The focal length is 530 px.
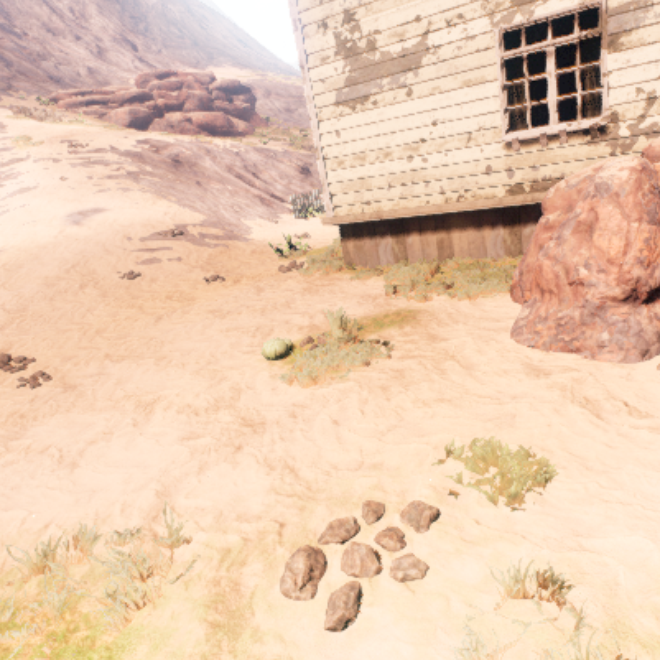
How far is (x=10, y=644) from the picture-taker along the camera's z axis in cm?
271

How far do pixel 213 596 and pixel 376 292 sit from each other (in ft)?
19.4

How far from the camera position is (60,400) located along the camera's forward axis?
6083 millimetres

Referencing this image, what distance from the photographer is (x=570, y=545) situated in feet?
8.67

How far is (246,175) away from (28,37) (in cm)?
3203

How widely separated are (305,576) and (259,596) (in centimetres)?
26

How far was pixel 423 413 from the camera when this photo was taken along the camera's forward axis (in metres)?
4.20

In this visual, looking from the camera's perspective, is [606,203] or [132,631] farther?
[606,203]

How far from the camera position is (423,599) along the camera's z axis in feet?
8.11

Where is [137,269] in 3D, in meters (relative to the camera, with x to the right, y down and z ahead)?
(-4.39, -1.39, 12.13)

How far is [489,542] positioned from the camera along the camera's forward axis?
274 cm

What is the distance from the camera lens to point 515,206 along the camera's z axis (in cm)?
812

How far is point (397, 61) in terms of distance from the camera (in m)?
8.20

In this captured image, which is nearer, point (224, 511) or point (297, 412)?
point (224, 511)

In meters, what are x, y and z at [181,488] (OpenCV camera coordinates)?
(-1.07, 1.14, 3.85)

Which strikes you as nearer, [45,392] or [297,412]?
[297,412]

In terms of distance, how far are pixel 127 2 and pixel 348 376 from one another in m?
75.1

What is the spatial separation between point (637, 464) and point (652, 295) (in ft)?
6.67

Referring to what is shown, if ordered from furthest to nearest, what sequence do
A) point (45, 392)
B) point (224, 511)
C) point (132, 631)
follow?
1. point (45, 392)
2. point (224, 511)
3. point (132, 631)

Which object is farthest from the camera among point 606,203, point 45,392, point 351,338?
point 45,392

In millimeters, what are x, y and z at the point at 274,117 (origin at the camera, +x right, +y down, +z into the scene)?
(-4641, -17771, 44085)

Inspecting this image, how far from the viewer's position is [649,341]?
437cm

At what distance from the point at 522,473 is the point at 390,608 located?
119cm
